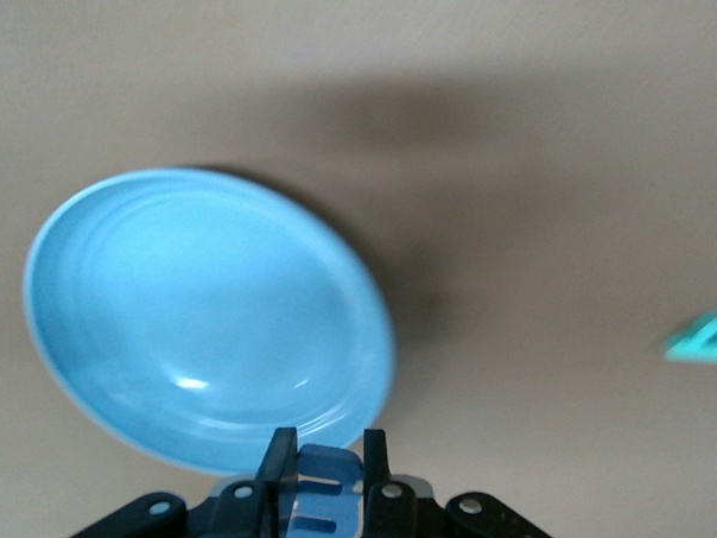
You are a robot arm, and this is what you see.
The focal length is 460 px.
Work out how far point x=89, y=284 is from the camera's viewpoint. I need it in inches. It's about 9.8 in away.
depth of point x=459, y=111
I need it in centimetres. 20.6 cm, roughly.
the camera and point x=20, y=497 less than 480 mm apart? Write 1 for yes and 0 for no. 1
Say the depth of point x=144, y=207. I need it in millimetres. Approximately 226 mm.
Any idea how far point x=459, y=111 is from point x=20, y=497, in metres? My estimate is 0.420 m.
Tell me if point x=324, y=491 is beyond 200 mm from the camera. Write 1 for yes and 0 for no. 0
